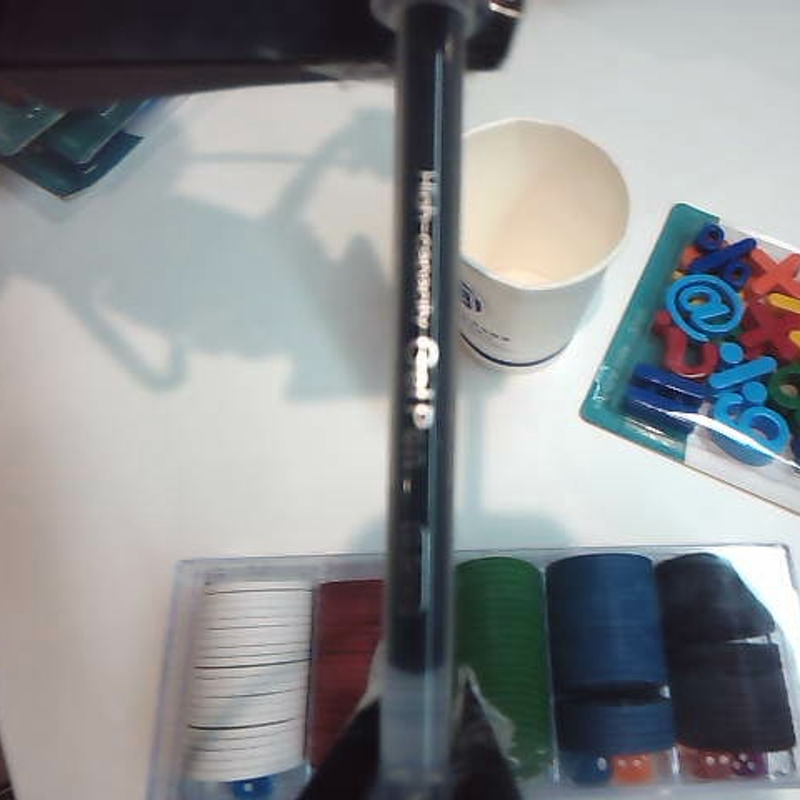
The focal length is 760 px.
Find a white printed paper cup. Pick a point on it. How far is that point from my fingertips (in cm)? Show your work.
Where the fingertips would meet: pixel (423, 692), depth ~ 9.6 cm
White printed paper cup: pixel (535, 242), depth ~ 33.0 cm
Forward = object depth - fingertip depth = 33.0 - 9.6 = 23.4 cm
Right of the fingertips ~ 2.7 cm
Down from the fingertips ~ -10.5 cm
Straight-line distance = sqrt(forward**2 + right**2 + down**2) = sqrt(23.4**2 + 2.7**2 + (-10.5)**2) = 25.8 cm
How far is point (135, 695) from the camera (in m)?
0.270
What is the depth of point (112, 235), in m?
0.353
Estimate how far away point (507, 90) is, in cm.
40.3
